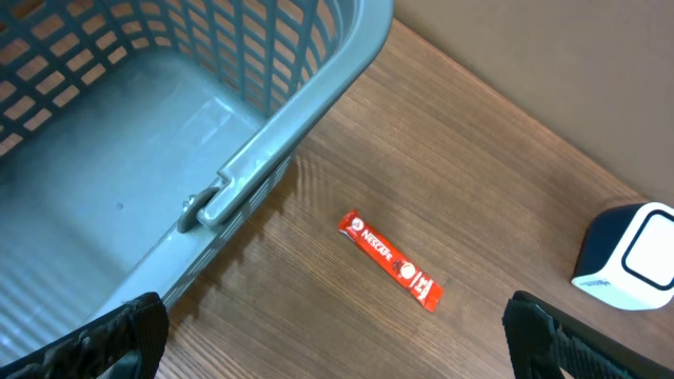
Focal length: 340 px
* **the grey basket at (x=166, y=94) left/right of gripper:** left
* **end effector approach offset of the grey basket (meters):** 0.342
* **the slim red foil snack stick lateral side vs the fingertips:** right
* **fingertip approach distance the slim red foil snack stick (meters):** 0.277
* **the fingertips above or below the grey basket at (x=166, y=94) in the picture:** below
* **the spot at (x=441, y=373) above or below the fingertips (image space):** below
